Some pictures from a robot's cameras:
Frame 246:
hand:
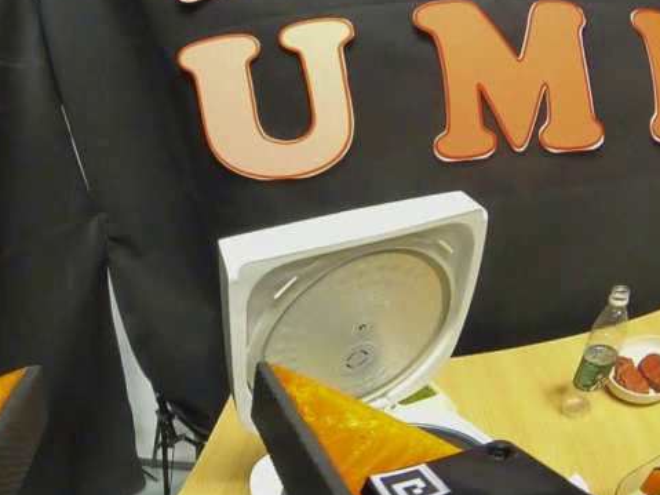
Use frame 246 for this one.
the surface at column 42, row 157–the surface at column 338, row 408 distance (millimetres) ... 839
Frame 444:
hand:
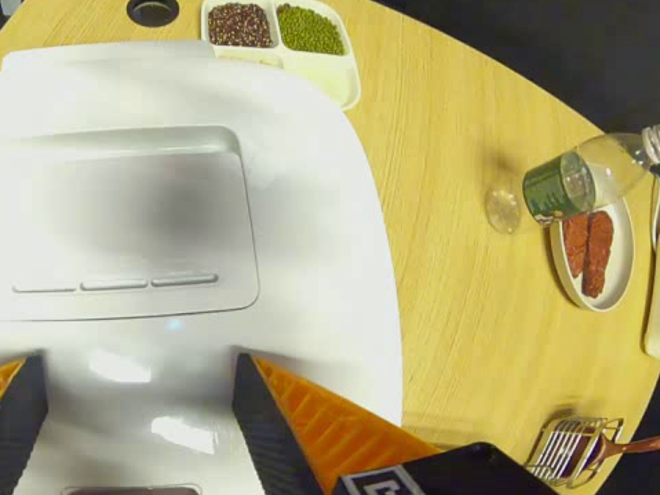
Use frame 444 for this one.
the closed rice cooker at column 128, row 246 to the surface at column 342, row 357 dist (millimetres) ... 96
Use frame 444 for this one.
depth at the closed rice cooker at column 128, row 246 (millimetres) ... 146
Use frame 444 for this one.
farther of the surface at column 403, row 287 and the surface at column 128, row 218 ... surface at column 403, row 287
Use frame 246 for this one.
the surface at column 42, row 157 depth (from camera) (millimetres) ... 701
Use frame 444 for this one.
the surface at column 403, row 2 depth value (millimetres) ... 549
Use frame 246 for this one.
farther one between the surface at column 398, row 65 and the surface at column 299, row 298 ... surface at column 398, row 65
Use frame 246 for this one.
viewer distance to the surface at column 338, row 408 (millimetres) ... 126
